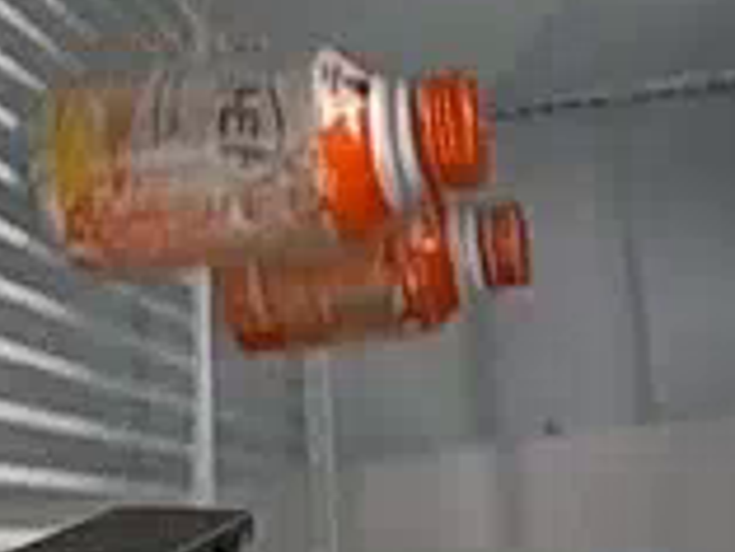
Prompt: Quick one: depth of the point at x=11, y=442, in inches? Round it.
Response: I'd say 22 inches.

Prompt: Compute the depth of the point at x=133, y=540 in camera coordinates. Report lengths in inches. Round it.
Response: The camera is 7 inches from the point at x=133, y=540.

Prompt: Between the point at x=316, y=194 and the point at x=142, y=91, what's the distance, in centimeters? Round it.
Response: approx 6 centimeters

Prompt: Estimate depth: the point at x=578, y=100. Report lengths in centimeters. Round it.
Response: It's roughly 59 centimeters from the lens.

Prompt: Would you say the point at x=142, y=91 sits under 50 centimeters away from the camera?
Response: yes

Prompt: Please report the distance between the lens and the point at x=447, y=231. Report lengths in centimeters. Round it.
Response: Roughly 43 centimeters.

